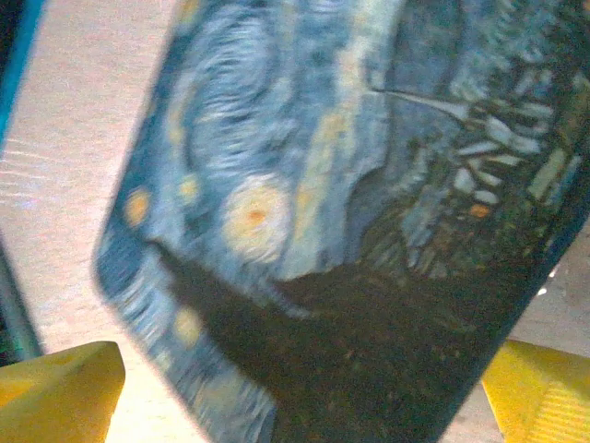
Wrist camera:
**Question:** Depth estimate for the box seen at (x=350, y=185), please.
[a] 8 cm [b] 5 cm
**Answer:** a

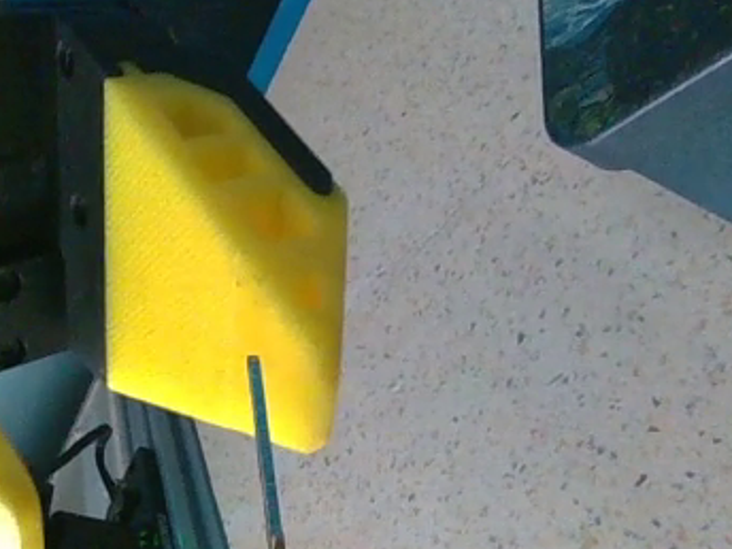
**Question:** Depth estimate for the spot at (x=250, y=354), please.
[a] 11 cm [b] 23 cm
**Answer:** a

